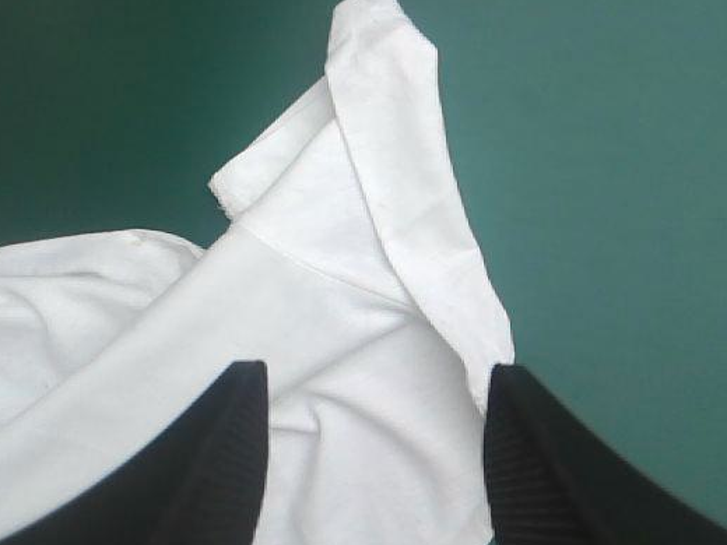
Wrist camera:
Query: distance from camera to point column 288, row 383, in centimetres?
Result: Maybe 33.1 centimetres.
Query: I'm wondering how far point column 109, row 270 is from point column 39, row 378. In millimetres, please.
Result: Close to 60 millimetres.
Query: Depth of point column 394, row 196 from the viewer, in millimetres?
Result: Depth: 331 millimetres.
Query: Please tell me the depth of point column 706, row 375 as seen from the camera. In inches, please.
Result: Looks like 12.5 inches.
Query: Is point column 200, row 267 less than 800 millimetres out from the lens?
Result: yes
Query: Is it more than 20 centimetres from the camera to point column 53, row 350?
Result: yes
